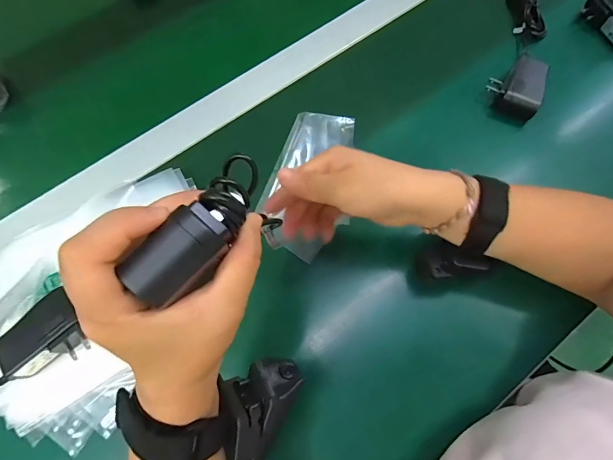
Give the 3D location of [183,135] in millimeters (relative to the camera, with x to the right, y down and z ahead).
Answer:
(-155, -123, 467)

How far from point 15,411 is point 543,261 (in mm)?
484

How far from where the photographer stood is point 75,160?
53.8 centimetres

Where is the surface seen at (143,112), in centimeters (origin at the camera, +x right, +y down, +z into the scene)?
(-24.9, -18.5, 56.8)

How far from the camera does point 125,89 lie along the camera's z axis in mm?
547

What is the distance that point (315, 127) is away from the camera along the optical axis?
410 millimetres

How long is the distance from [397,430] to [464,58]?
1.679ft

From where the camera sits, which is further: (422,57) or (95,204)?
(422,57)

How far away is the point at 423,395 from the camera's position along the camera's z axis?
0.353 meters

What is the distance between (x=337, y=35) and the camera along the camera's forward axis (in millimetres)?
476

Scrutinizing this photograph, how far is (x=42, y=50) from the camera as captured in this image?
48.5 centimetres

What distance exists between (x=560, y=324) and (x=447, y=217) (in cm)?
16.4

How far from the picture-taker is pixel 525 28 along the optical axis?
0.417m

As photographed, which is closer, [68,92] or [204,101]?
[204,101]

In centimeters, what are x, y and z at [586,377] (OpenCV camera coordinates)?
(18.6, 9.7, 23.1)

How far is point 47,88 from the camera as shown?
0.496 m

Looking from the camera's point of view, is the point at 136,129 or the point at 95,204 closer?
the point at 95,204

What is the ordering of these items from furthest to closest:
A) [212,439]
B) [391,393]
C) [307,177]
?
1. [391,393]
2. [307,177]
3. [212,439]

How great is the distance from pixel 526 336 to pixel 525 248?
8.1 centimetres

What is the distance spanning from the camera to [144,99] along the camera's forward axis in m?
0.563

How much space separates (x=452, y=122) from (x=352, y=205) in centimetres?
44.0

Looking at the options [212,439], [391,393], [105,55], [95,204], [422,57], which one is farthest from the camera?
[422,57]

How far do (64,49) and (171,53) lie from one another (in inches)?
5.25
